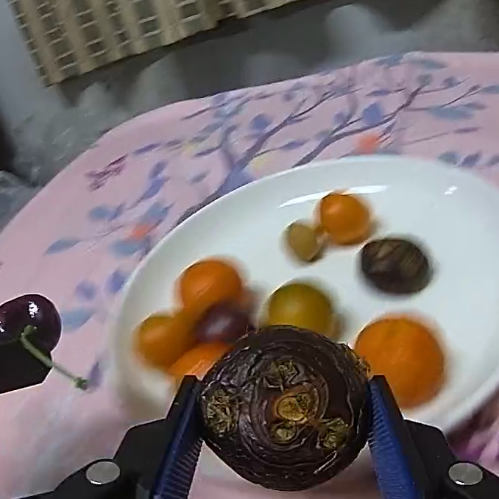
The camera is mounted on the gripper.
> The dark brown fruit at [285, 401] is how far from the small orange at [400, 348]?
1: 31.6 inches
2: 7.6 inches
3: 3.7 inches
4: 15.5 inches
3
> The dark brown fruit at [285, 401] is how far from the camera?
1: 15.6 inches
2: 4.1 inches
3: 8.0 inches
2
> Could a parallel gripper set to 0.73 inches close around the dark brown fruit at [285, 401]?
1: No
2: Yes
1
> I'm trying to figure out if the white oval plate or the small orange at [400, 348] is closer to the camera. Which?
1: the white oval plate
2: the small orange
2
